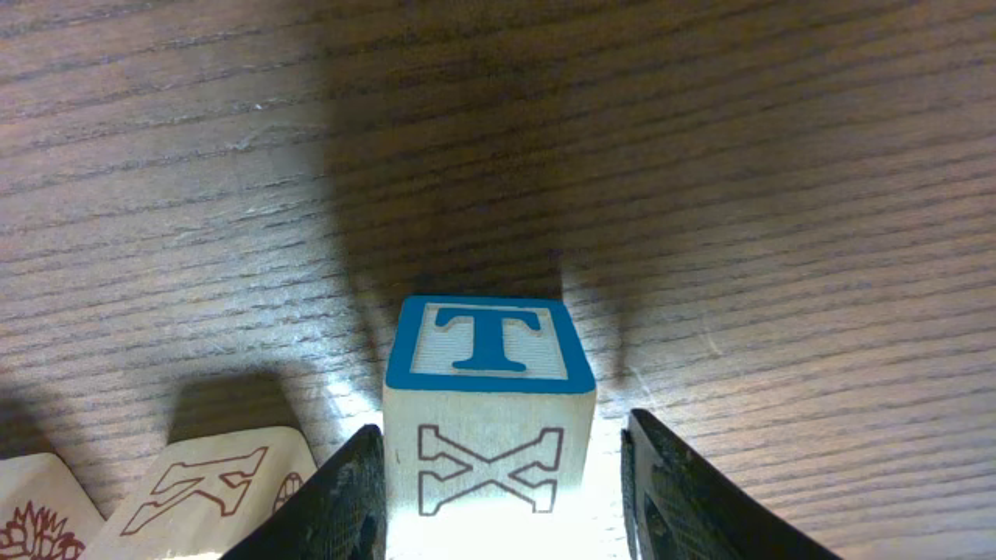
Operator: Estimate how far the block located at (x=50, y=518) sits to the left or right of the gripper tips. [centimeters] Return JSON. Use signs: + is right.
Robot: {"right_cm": -8.9}
